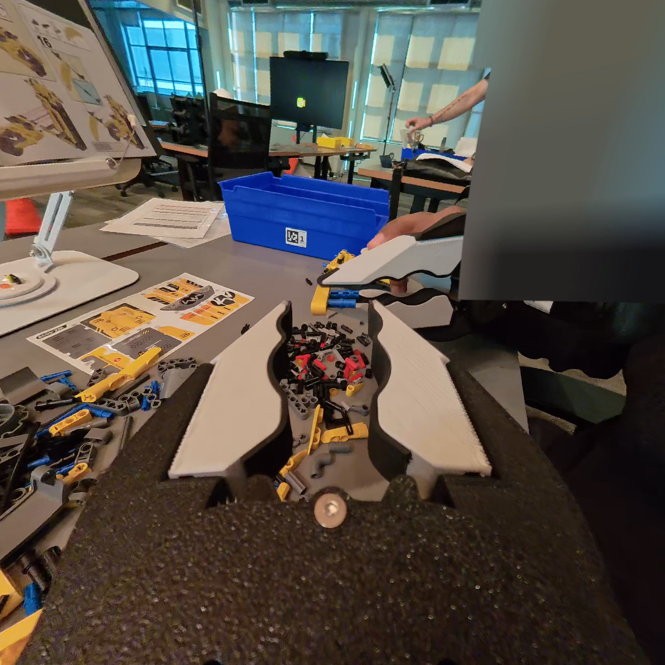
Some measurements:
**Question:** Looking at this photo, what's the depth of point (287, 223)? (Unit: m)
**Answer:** Estimated at 0.497 metres.

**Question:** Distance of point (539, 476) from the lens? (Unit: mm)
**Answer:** Looks like 61 millimetres.

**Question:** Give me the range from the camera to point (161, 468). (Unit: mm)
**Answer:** I'd estimate 62 millimetres.

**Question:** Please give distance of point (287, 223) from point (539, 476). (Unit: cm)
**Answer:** Just about 50.7 centimetres.

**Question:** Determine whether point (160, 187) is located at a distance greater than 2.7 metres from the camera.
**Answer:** yes

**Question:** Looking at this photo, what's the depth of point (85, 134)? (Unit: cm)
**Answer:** Somewhere near 29.6 centimetres.

